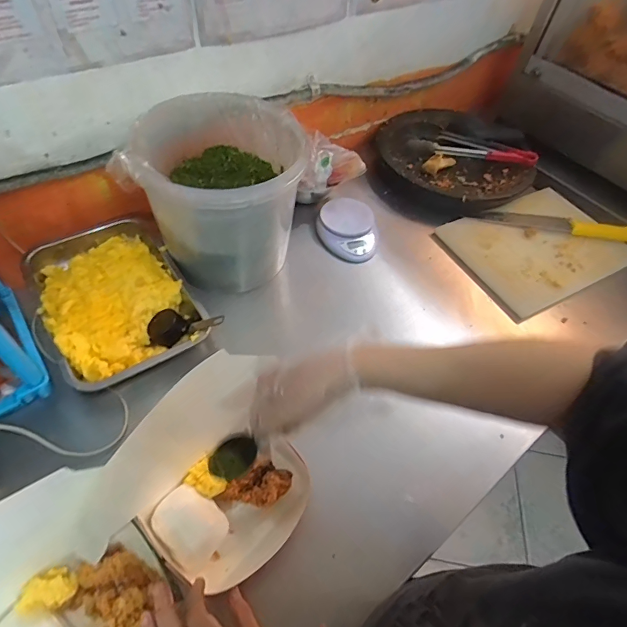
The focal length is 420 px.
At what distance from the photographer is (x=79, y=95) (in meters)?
0.612

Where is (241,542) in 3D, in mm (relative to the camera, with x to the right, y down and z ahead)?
(-87, 279, 506)

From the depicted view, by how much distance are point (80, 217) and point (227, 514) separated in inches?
22.86

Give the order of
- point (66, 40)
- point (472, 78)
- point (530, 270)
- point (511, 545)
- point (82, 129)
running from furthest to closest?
point (511, 545), point (472, 78), point (530, 270), point (82, 129), point (66, 40)

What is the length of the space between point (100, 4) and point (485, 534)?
158.8 centimetres

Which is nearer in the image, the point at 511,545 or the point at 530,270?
the point at 530,270

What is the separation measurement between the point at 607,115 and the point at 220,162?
0.824 m

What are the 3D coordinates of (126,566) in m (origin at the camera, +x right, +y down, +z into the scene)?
(-0.208, 0.282, 0.463)

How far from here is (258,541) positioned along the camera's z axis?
509mm

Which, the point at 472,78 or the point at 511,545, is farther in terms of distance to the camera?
the point at 511,545

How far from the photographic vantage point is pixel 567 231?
856 millimetres

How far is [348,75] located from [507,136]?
42.0 centimetres

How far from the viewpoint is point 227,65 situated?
0.710 meters

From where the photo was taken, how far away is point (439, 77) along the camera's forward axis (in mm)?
1043

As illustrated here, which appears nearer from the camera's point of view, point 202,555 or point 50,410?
point 202,555

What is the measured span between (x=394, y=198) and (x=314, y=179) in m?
0.208

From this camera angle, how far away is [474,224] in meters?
0.856

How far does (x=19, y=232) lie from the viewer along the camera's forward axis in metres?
0.716

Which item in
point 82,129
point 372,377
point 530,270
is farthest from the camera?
point 530,270

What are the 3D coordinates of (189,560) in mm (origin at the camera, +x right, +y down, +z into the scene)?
(-138, 274, 463)

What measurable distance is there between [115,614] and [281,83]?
2.780 ft

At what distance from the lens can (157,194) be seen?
1.888 feet

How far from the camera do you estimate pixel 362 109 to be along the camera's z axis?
966 millimetres
